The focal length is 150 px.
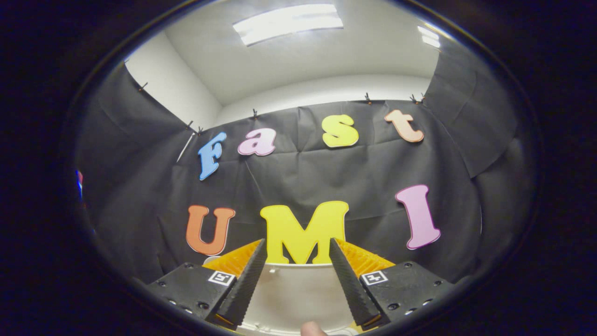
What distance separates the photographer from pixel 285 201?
0.577 metres

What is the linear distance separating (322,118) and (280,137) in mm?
278

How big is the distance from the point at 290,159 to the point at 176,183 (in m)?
0.801

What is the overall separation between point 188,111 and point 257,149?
111.6 centimetres

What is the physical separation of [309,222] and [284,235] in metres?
0.108

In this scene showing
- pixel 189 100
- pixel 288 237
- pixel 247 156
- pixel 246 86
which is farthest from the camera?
pixel 246 86

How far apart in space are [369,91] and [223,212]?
1.512 meters

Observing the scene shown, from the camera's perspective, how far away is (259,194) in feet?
2.017

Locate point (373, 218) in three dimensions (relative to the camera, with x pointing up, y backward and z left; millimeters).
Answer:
(-186, -466, -265)

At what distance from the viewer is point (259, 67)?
1.238 m

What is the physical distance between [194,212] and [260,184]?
1.404 feet

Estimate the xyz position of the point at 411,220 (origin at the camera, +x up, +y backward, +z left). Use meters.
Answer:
(-0.199, -0.407, -0.407)

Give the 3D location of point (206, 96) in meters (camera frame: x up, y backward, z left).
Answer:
(1.057, -1.333, 1.149)

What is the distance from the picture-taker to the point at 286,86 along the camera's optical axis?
144.7 cm

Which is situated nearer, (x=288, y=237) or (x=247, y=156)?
(x=288, y=237)

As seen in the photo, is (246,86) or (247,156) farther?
(246,86)

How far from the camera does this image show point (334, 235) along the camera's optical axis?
0.466 metres

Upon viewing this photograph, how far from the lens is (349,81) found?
1.241 meters

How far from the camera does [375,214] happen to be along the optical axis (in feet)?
1.546

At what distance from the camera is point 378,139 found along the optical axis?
65.5 centimetres

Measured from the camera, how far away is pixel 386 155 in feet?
1.959

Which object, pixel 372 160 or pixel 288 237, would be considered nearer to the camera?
pixel 288 237

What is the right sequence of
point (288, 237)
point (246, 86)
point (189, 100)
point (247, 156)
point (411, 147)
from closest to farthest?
1. point (288, 237)
2. point (411, 147)
3. point (247, 156)
4. point (189, 100)
5. point (246, 86)
